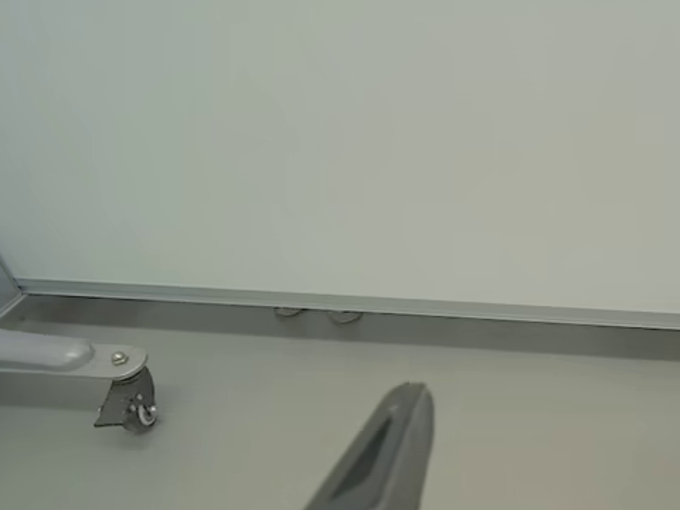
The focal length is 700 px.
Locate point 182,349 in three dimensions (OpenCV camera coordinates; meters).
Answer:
(-0.175, 0.112, 0.877)

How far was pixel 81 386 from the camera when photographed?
860 mm

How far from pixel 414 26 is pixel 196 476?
0.45 metres

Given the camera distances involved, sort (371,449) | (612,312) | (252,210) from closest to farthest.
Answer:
(371,449)
(612,312)
(252,210)

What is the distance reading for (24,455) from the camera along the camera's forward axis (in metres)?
0.78

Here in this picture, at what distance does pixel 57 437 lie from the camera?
0.80m

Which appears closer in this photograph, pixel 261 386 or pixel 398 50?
pixel 398 50

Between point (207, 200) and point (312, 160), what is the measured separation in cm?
12.7

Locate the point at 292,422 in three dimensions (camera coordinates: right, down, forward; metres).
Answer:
(-0.047, 0.171, 0.732)

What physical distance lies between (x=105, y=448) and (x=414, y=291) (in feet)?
1.13

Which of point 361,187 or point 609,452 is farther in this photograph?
point 361,187

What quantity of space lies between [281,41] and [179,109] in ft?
0.42

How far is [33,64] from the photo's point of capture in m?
0.74

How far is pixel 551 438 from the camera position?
63.3 centimetres

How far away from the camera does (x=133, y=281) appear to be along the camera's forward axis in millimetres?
860

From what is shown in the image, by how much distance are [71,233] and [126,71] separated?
21.9cm

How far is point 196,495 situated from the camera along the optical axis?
2.240 feet

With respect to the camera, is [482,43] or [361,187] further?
[361,187]

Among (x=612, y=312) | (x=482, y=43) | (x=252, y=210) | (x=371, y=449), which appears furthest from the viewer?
(x=252, y=210)

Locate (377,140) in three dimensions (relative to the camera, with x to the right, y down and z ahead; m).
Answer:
(0.036, -0.100, 0.651)

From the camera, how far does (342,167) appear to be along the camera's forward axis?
68.0 cm

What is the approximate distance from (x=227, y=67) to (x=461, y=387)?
36.7cm

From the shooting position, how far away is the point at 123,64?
2.307 ft
